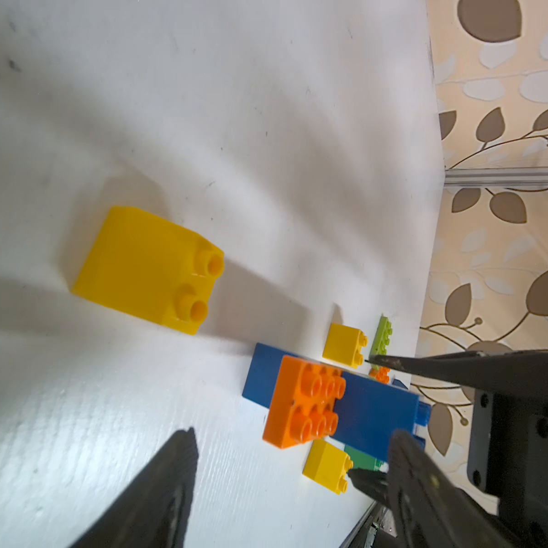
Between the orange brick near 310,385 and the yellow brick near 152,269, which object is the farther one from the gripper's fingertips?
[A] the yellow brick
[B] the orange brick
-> [A]
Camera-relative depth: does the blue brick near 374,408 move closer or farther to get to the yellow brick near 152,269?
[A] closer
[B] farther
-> [A]
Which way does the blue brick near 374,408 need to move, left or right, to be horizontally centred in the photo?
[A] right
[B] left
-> [B]
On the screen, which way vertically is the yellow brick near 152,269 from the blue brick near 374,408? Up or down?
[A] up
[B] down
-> [A]
